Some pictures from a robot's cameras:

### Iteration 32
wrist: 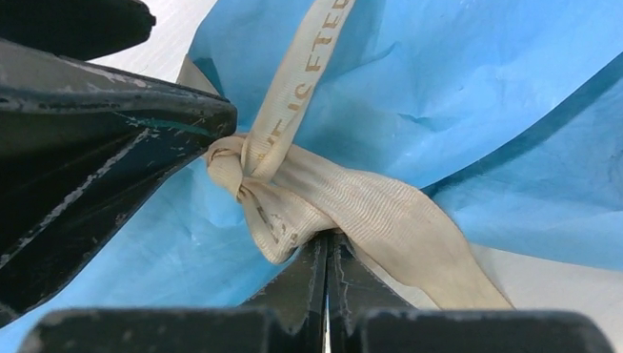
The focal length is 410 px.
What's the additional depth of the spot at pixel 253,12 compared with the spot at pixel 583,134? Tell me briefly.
Depth difference is 31mm.

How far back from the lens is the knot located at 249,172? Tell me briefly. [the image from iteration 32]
It's about 139mm away.


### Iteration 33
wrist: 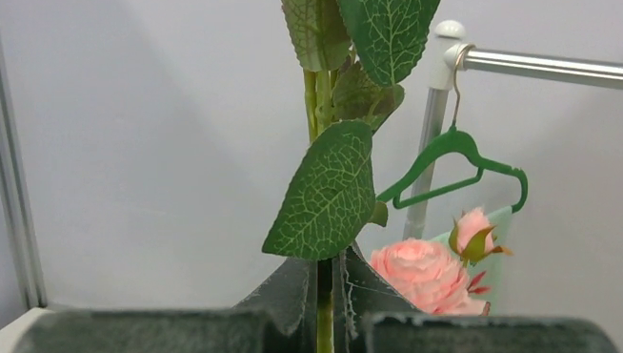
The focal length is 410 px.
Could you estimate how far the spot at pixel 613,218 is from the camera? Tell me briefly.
It's 562mm away.

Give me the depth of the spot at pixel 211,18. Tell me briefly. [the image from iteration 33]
It's roughly 628mm from the lens.

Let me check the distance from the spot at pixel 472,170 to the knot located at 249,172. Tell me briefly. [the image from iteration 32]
About 76mm, straight-line.

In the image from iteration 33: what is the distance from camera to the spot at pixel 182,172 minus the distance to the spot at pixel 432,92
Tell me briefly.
298mm more distance.

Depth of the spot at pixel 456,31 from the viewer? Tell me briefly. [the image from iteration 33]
It's about 385mm away.

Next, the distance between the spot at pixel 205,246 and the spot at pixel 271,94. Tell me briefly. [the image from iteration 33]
About 300mm.

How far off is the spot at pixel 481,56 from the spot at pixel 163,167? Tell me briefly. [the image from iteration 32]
roughly 105mm

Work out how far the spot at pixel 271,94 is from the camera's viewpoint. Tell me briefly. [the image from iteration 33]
Somewhere near 639mm.

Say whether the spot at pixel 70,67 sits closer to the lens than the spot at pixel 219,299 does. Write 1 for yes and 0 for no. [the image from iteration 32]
1

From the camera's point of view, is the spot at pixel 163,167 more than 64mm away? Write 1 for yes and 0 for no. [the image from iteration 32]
1

